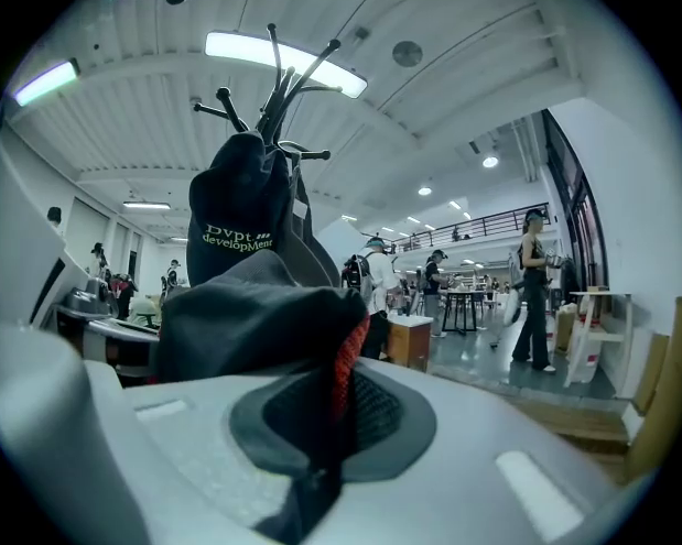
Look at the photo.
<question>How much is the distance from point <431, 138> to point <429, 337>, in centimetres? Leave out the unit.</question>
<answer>226.5</answer>
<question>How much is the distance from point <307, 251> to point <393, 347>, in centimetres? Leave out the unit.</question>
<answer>168.5</answer>
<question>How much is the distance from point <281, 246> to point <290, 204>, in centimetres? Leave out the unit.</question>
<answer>6.5</answer>
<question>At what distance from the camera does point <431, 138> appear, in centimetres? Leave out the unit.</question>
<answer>149.2</answer>
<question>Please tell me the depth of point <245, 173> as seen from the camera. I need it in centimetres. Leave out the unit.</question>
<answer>17.5</answer>
